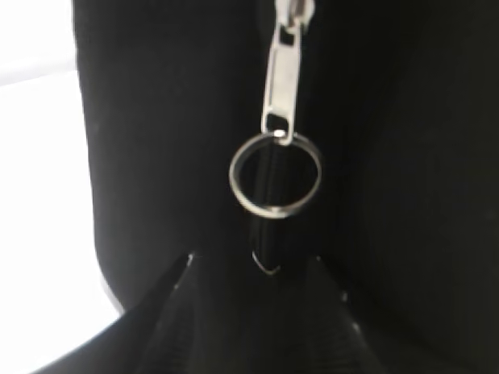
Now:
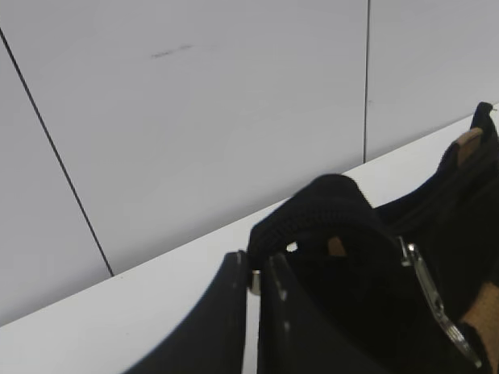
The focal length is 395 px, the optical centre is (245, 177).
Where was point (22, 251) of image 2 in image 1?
out of view
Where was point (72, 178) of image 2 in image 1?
out of view
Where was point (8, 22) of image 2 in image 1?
out of view
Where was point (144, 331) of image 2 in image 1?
out of view
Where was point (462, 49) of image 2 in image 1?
out of view
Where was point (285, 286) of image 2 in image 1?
on the gripper
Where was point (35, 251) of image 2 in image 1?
out of view
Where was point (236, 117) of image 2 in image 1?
out of view
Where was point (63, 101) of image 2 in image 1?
out of view
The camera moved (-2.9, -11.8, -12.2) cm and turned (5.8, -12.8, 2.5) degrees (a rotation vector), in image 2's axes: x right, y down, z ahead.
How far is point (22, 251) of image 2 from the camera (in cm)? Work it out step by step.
Same point in image 1: out of view, so can't triangulate
Depth by eye ≈ 41.5 cm
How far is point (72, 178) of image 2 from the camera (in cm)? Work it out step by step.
Same point in image 1: out of view, so can't triangulate
Depth by eye ≈ 40.8 cm
